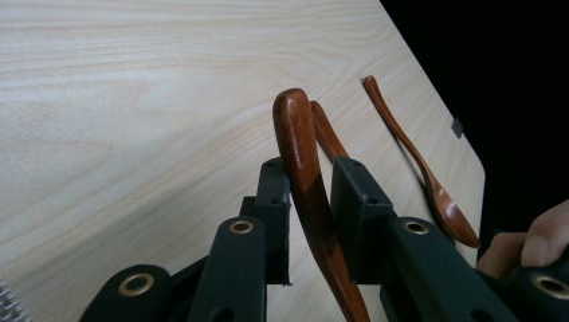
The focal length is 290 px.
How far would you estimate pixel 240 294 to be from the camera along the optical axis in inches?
1.94

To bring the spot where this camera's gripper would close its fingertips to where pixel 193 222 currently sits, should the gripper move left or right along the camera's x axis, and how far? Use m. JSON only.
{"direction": "left", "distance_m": 0.047}

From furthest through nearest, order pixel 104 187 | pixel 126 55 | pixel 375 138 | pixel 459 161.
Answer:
pixel 459 161 → pixel 375 138 → pixel 126 55 → pixel 104 187

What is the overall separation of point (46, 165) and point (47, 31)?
5.6cm

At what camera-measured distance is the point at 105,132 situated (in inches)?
4.39

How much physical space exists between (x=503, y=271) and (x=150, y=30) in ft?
0.688

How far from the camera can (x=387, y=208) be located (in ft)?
0.236

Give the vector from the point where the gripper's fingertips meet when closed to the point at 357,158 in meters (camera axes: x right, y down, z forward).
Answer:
(0.046, -0.009, 0.108)

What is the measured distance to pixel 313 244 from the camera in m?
0.093

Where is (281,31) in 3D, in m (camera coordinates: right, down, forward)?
(-0.003, -0.100, 0.223)

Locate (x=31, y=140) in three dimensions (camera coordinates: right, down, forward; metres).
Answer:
(-0.084, -0.007, 0.095)

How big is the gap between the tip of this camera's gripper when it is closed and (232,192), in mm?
43

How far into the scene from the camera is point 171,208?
0.116 meters

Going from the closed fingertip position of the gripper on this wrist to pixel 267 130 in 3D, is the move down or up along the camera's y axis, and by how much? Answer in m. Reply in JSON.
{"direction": "up", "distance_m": 0.025}

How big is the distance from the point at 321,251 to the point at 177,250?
0.056 meters

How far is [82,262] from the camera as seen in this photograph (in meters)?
0.092

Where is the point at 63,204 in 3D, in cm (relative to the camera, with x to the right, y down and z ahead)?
(-7.2, 1.4, 9.4)

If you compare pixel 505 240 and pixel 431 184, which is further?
pixel 431 184

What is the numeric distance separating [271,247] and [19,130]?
3.60 inches

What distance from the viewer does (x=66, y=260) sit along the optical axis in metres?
0.089

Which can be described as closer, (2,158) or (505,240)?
(2,158)

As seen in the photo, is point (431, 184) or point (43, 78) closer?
point (43, 78)

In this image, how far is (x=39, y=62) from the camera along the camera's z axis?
10.6 cm

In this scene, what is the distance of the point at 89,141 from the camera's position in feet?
0.350

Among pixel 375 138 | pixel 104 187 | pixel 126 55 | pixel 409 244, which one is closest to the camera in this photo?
pixel 409 244

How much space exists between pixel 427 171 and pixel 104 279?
0.263 metres

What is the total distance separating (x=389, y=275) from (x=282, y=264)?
2.7cm
